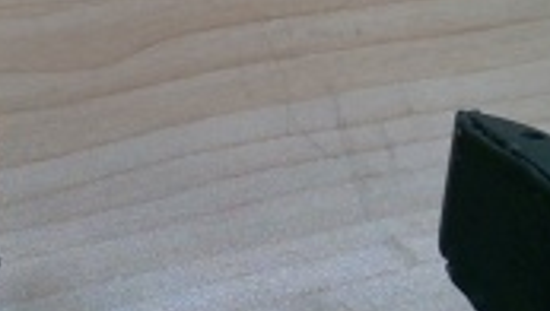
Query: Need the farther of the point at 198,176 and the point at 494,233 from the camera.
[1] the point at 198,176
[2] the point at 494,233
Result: 1
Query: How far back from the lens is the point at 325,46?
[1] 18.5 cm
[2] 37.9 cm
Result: 1
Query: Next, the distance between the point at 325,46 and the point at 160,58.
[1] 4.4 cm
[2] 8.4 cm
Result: 1
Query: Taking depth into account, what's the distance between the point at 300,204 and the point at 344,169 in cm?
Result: 1.5 cm
